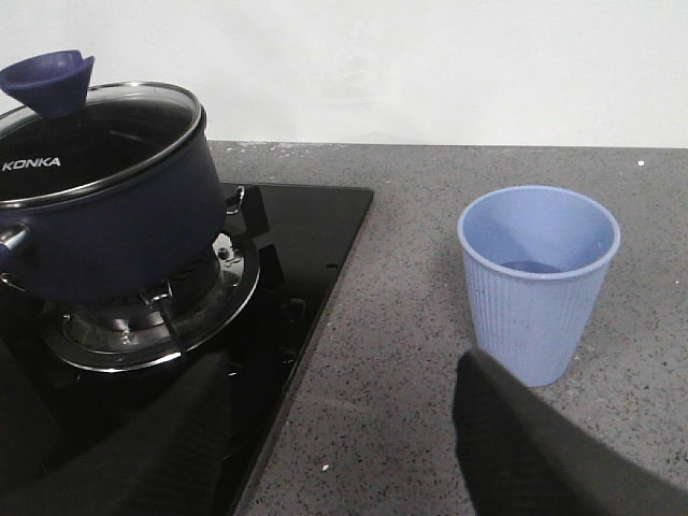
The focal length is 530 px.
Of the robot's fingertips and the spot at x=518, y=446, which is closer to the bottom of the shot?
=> The spot at x=518, y=446.
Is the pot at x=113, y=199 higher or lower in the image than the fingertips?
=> Higher.
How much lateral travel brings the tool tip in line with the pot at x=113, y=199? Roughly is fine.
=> Left by 137mm.
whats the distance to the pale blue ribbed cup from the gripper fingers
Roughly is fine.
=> Approximately 247mm.
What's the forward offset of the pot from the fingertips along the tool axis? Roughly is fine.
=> Approximately 200mm.
